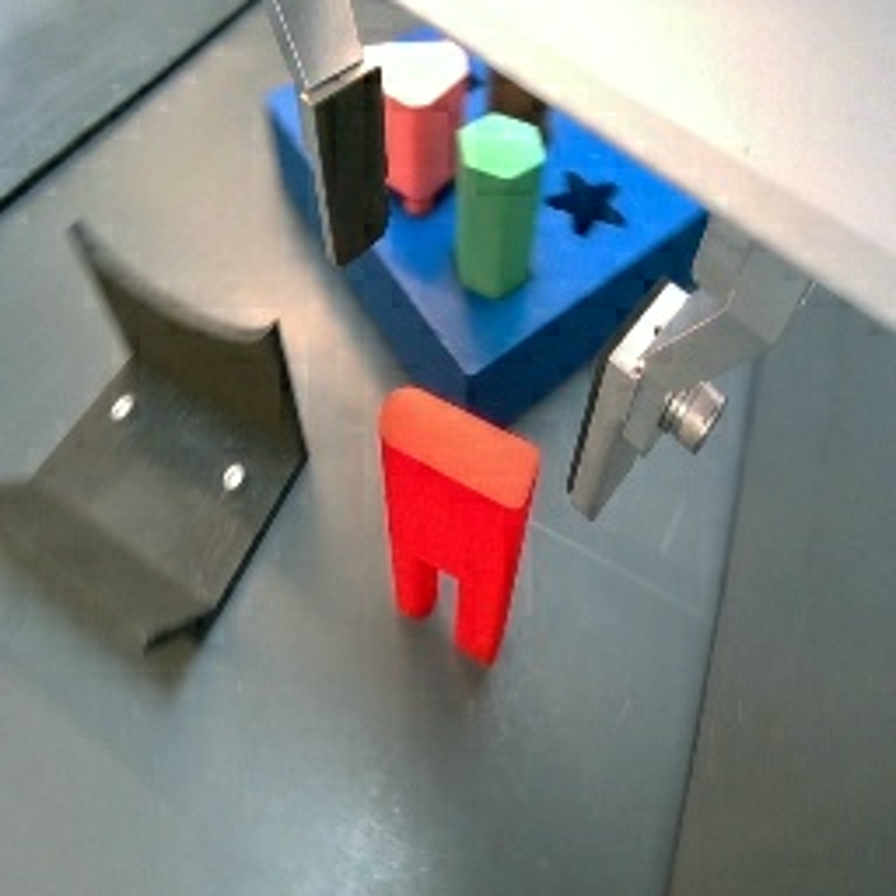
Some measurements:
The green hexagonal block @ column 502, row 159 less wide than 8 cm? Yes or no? Yes
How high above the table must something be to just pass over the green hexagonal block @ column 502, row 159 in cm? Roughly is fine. 10 cm
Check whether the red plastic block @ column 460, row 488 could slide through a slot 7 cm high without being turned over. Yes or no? No
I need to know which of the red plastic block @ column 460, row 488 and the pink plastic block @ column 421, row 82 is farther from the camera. The pink plastic block
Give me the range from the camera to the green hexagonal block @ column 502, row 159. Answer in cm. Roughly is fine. 24 cm
